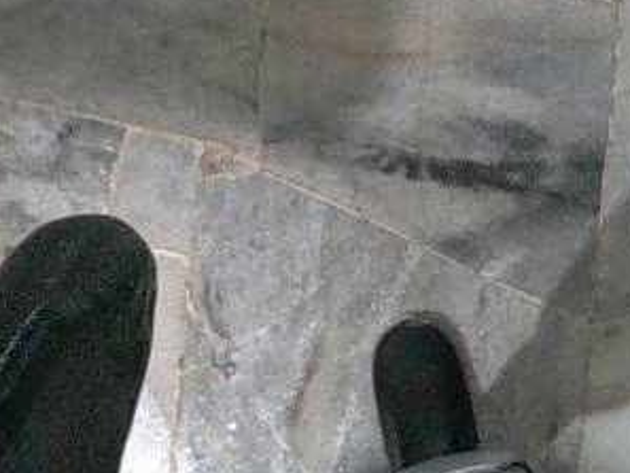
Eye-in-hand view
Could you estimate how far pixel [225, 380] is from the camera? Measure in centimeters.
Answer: approx. 65.5 centimeters
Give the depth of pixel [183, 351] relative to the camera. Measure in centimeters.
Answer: approx. 65.9 centimeters
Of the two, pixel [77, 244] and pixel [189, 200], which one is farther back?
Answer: pixel [189, 200]
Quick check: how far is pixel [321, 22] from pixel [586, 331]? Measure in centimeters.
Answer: approx. 30.3 centimeters
